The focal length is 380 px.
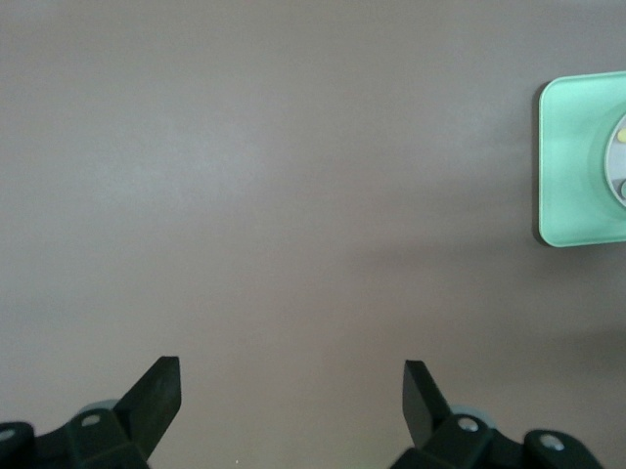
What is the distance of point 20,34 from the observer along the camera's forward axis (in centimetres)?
57.3

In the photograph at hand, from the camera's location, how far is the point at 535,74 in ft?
1.935

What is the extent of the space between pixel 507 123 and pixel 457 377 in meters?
0.435

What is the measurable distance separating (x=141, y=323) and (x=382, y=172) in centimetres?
47.7

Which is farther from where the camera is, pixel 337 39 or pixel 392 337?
pixel 392 337

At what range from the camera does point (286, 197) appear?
613 mm

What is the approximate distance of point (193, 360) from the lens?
2.134ft

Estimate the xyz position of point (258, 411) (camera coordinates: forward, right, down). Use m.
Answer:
(0.665, -0.101, 0.306)

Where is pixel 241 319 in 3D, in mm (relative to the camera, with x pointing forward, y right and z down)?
(641, -127, 138)

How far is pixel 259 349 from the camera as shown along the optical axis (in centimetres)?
64.9

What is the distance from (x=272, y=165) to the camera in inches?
23.81

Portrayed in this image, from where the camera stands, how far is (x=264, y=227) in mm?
619

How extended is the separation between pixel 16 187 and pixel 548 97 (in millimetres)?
861

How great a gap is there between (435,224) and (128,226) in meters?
0.502

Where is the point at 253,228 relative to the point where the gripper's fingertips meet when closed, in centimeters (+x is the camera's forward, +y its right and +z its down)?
(45.5, -9.1, -7.9)

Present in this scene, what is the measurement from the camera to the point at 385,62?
58.5 centimetres

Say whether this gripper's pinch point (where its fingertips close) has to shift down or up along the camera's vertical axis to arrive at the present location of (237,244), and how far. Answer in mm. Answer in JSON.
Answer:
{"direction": "up", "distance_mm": 52}

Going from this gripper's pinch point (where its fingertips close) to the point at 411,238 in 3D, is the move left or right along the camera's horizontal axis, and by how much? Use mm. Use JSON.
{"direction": "right", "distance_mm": 167}

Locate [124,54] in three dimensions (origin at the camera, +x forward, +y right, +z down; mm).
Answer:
(579, -295, -285)

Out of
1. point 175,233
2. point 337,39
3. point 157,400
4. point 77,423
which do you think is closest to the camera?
point 77,423

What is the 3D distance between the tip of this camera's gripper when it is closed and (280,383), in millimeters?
531

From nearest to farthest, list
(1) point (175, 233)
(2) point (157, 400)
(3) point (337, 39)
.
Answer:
(2) point (157, 400)
(3) point (337, 39)
(1) point (175, 233)

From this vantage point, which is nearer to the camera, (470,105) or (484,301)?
(470,105)

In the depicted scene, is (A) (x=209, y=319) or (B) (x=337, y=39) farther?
(A) (x=209, y=319)

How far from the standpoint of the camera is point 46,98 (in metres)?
0.586

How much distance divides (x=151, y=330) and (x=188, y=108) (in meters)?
0.373

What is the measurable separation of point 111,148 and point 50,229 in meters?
0.170
